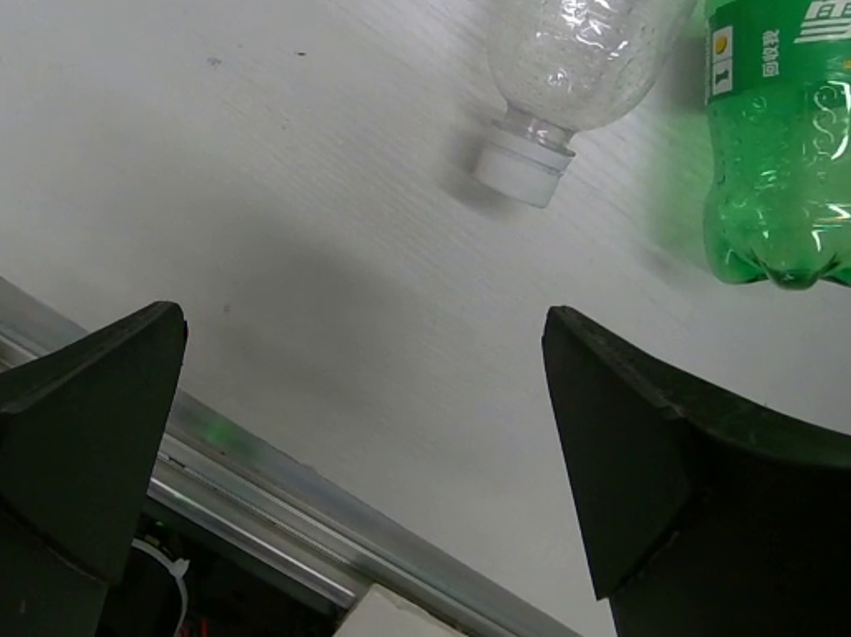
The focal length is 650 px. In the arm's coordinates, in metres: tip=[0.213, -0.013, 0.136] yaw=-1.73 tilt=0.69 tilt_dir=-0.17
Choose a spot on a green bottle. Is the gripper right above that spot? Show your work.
Green bottle: pixel (810, 7)
Spot straight below the gripper: (370, 225)
Gap right in the picture ~ 0.139 m
Gap up in the picture ~ 0.080 m
Picture right, in the arm's axes = (cos(yaw), sin(yaw)) = (cos(-1.73), sin(-1.73)) = (-0.159, -0.987)
Picture up, in the arm's axes = (-sin(yaw), cos(yaw)) = (0.987, -0.159)
Move = gap right * picture right + gap up * picture up = 0.139 * (-0.159, -0.987) + 0.080 * (0.987, -0.159) = (0.057, -0.150) m
Target = tip + move = (0.213, -0.013) + (0.057, -0.150) = (0.270, -0.163) m
Length of the move = sqrt(0.057**2 + (-0.150)**2) = 0.160 m
Lined up (within 0.02 m)? 0.160 >= 0.02, so no
